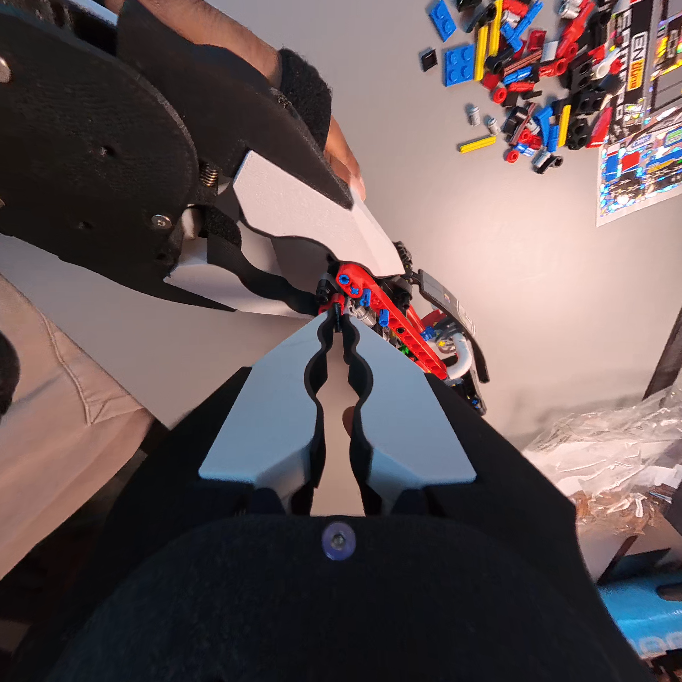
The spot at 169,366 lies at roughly 29 centimeters from the camera.
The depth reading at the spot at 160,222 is 10 centimeters.
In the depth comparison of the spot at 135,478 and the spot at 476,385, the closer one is the spot at 135,478.
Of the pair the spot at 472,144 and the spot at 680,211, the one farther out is the spot at 680,211.
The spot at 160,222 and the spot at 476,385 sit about 22 centimeters from each other.
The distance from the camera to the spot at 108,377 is 30 centimeters.
